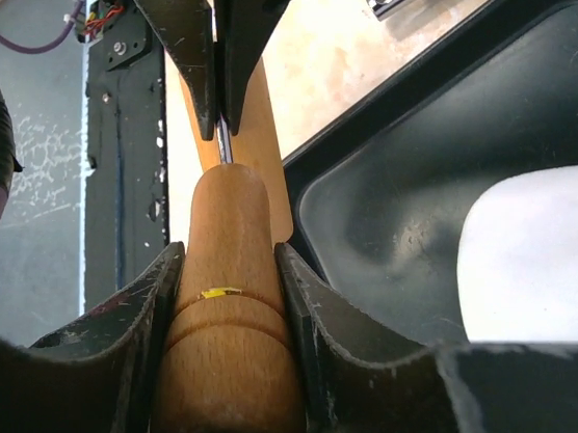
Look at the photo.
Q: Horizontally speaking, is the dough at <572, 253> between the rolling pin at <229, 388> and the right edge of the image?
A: Yes.
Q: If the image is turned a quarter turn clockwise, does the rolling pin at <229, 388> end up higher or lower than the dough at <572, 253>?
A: Higher.
